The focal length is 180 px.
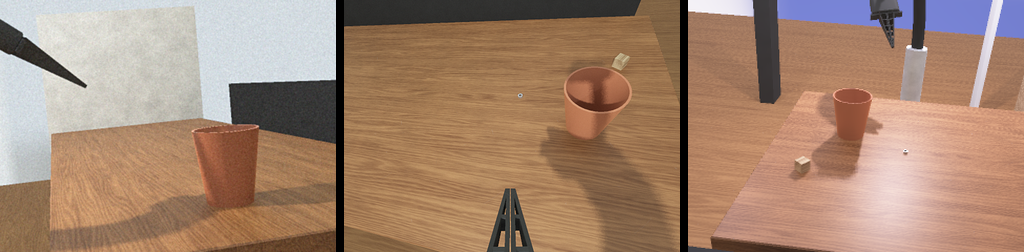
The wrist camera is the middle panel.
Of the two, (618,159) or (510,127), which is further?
(510,127)

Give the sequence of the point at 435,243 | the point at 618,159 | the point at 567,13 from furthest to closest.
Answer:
the point at 567,13, the point at 618,159, the point at 435,243

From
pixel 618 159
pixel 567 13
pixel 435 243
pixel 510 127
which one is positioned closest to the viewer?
pixel 435 243

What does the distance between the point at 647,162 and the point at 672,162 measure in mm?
35

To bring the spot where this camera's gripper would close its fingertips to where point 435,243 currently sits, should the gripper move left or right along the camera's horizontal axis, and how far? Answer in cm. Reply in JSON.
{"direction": "left", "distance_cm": 11.4}

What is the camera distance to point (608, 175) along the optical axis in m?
0.290

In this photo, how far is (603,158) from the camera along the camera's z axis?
1.002ft

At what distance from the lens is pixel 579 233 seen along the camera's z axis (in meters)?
0.254

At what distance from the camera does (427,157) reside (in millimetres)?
353

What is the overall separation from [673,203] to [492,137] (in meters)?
0.299

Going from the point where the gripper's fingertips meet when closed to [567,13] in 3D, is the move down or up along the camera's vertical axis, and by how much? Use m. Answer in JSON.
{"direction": "up", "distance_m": 0.451}

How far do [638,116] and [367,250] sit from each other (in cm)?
130.3

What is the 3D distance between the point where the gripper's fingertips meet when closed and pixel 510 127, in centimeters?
23.7

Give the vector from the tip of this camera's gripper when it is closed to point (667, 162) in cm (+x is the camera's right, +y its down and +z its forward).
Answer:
(24.6, 1.1, 15.8)

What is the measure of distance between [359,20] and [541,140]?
1.065m

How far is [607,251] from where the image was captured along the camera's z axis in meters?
0.240

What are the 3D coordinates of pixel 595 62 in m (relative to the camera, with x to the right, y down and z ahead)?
(0.195, -0.149, 0.426)

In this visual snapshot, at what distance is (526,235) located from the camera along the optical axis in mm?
92

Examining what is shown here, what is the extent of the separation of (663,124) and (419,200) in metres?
0.443

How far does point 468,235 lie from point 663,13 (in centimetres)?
224.2

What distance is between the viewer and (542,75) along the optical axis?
0.428 m

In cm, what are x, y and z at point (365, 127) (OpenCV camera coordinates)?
(-33.5, 0.4, 41.7)

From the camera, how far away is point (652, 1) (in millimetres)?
1718

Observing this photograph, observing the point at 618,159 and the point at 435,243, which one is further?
the point at 618,159

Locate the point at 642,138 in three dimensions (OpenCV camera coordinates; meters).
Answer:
(0.225, 0.022, 0.314)

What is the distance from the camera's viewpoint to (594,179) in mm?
289
